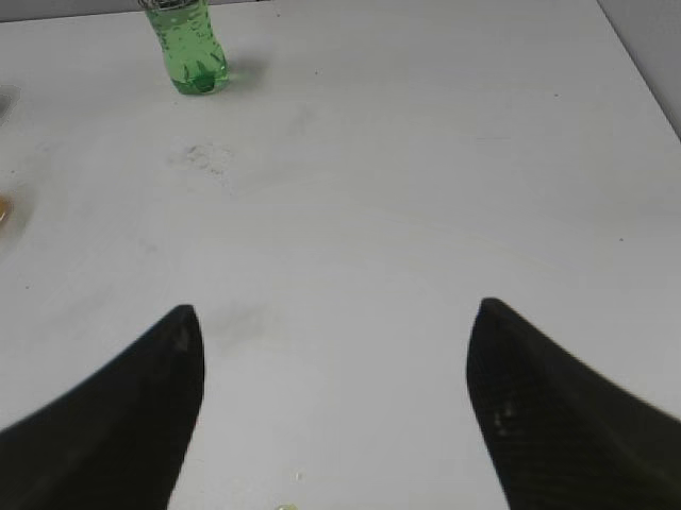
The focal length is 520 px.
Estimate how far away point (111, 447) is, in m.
0.072
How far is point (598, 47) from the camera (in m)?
0.541
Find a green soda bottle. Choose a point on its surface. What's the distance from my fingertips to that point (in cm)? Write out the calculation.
Where the fingertips would meet: pixel (337, 345), depth ~ 12.1 cm
Green soda bottle: pixel (181, 21), depth ~ 47.6 cm
Forward = object depth - fingertip depth = 47.6 - 12.1 = 35.5 cm
Right of the fingertips ~ -14.5 cm
Down from the fingertips ~ -21.9 cm
Total distance = sqrt(forward**2 + right**2 + down**2) = sqrt(35.5**2 + (-14.5)**2 + (-21.9)**2) = 44.2 cm
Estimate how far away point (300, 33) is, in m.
0.588
